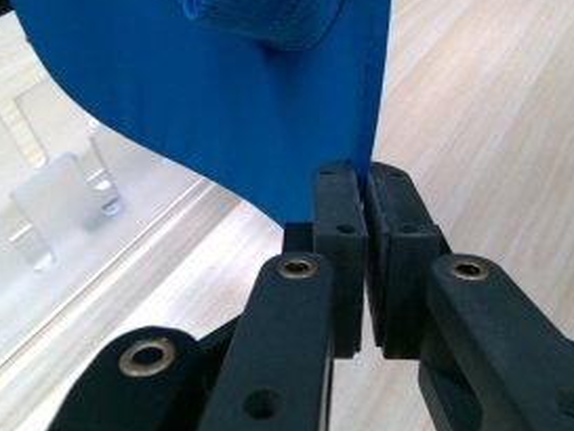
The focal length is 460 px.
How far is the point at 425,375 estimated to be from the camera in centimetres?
8.2

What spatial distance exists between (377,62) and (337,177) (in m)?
0.028

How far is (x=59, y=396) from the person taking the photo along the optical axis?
0.205 metres

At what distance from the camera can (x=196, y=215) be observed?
0.854 ft

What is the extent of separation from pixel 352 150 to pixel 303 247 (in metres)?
0.048

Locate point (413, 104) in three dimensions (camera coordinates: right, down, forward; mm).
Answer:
(84, -74, 295)

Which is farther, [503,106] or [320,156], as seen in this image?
[503,106]

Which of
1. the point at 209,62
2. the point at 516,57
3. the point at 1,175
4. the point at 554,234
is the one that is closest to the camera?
the point at 209,62

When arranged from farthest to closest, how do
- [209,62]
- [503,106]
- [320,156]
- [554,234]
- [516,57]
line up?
[516,57] → [503,106] → [554,234] → [209,62] → [320,156]

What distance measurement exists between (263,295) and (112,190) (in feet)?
0.595

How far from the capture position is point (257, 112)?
18.5 centimetres

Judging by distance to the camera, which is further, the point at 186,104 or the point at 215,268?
the point at 215,268

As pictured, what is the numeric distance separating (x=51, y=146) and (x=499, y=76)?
0.285 metres

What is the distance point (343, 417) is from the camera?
0.588 ft

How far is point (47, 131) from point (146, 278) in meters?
0.101

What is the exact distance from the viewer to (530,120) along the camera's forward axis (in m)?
0.270

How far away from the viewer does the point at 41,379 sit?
0.211 m

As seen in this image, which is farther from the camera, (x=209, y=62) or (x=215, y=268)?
(x=215, y=268)

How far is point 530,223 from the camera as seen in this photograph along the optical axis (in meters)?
0.222

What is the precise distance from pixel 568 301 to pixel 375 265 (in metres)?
0.153

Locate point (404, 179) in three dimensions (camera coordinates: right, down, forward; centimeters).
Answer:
(2.8, -0.8, 10.5)

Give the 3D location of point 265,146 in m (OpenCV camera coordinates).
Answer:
(-0.008, -0.029, 0.191)

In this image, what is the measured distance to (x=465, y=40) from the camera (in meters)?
0.335
